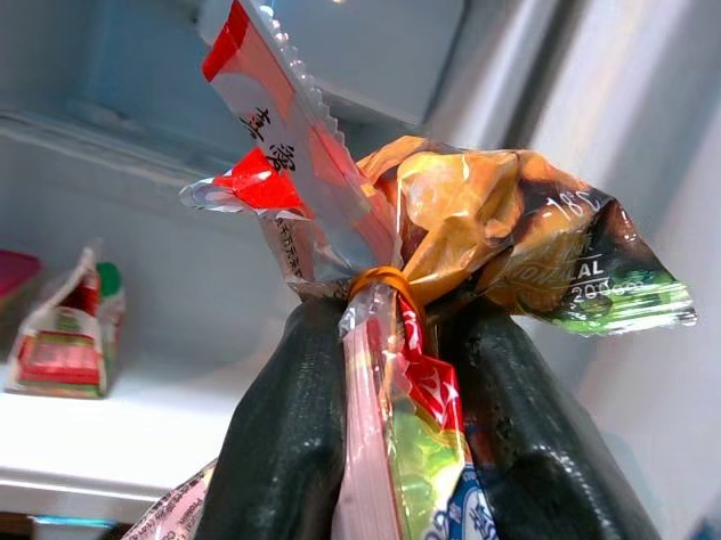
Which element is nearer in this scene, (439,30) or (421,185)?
(421,185)

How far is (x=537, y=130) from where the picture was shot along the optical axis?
248 mm

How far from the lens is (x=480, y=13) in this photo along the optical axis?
0.327m

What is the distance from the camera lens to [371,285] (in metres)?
0.074

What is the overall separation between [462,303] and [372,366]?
25 mm

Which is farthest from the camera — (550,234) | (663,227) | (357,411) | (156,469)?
(156,469)

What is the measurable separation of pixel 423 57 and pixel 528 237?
0.315 metres

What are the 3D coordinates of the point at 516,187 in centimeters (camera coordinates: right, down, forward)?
(3.0, -1.6, 8.8)

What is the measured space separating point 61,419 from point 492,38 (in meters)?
0.404

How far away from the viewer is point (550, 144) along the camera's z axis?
233 mm

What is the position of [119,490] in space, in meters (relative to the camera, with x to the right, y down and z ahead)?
(-0.159, 0.145, 0.302)

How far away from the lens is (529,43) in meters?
0.266

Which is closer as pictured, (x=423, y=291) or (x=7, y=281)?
(x=423, y=291)

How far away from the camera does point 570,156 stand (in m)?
0.219

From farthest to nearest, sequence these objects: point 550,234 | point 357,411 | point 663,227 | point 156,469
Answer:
point 156,469, point 663,227, point 550,234, point 357,411

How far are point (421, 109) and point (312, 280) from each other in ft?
1.021

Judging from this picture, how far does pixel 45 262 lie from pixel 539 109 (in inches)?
17.04

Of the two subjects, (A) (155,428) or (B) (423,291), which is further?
(A) (155,428)

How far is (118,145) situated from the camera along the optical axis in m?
0.433

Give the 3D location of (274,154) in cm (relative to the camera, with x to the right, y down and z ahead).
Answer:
(-1.4, -1.9, 7.5)

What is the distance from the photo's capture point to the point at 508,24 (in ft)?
0.940

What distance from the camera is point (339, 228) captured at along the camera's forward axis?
7.8 centimetres

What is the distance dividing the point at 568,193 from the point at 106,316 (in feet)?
1.179
